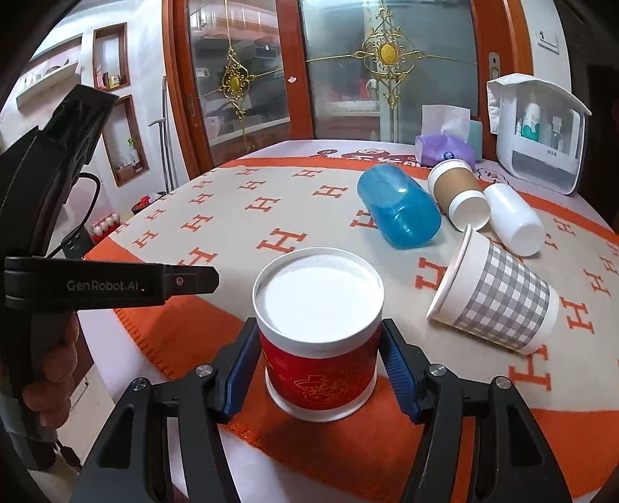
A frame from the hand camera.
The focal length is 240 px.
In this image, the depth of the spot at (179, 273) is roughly 13 cm.
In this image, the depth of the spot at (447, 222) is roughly 28 cm.
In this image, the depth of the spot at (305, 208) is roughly 34 cm.
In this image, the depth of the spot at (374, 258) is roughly 23 cm.
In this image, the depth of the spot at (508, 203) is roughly 21 cm.
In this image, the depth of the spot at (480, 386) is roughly 7 cm.
